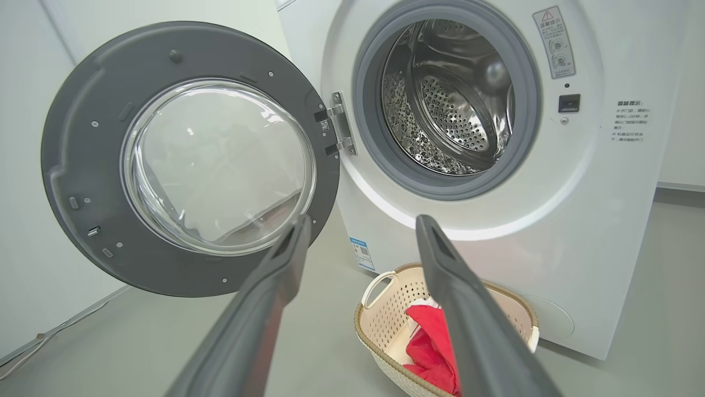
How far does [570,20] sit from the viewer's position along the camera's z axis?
28.4 centimetres

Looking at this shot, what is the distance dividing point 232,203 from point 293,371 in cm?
43.4

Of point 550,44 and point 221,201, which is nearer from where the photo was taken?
point 550,44

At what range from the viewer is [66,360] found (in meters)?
0.83

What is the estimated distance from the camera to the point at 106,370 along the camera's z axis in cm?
74.9

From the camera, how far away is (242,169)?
0.45 meters

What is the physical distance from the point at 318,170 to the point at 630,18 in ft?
1.56

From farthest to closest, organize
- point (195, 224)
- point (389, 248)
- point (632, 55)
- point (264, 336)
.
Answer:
point (389, 248), point (195, 224), point (632, 55), point (264, 336)

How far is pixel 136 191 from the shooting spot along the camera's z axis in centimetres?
37.8

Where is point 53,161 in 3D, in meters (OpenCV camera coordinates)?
(-0.379, -0.074, 0.326)

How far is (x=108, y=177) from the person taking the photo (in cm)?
36.0

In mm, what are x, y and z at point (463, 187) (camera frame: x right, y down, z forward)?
(198, -58, 480)

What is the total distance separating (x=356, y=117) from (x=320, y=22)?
17.8 centimetres

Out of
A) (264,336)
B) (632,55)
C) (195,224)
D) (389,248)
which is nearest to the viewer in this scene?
(264,336)

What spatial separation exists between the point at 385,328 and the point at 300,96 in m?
0.51

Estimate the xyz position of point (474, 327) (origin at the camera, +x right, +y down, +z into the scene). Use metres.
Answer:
(0.033, 0.029, 0.073)

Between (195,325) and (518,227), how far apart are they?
0.93m

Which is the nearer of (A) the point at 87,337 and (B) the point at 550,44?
(B) the point at 550,44

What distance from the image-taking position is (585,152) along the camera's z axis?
1.089 ft

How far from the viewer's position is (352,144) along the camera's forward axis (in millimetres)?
604

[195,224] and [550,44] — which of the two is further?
[195,224]

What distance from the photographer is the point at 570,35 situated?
0.955 feet

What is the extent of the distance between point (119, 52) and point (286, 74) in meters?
0.24
